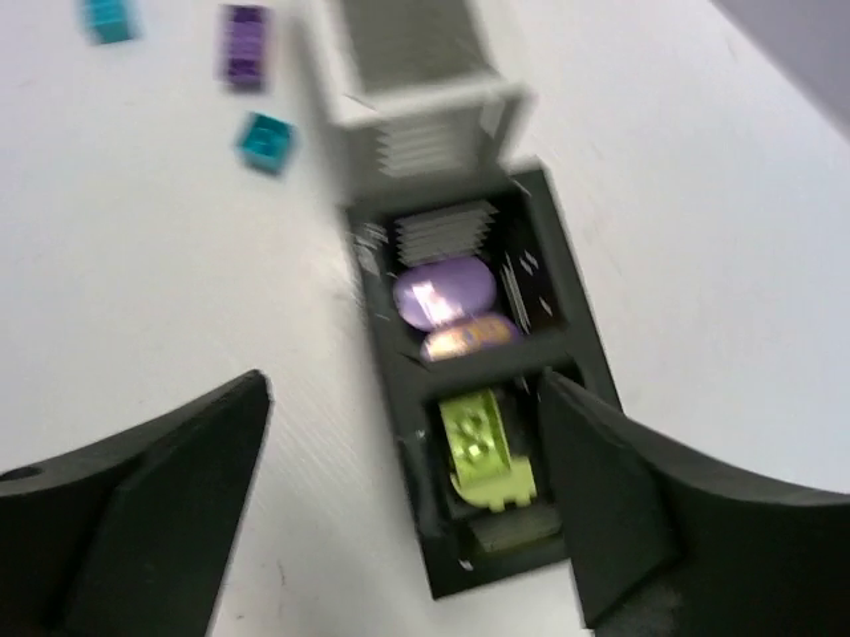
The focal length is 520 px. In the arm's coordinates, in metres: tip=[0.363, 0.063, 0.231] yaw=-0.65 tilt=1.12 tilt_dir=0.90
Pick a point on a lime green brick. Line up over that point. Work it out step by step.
Lime green brick: pixel (478, 449)
Going straight down, the gripper lands at: (400, 407)
Offset right in the image ≈ 0.048 m
Offset up in the image ≈ -0.018 m
Image right, in the arm's axes = (cos(yaw), sin(yaw)) = (cos(-0.65), sin(-0.65)) = (0.796, -0.605)
Image up, in the arm's axes = (-sin(yaw), cos(yaw)) = (0.605, 0.796)
Move = offset right * image right + offset up * image up = 0.048 * (0.796, -0.605) + (-0.018) * (0.605, 0.796) = (0.027, -0.043) m
Target = tip + move = (0.363, 0.063) + (0.027, -0.043) = (0.390, 0.020) m
Distance to move = sqrt(0.027^2 + (-0.043)^2) = 0.051 m
Already lined up (within 0.02 m)? 0.051 >= 0.02, so no
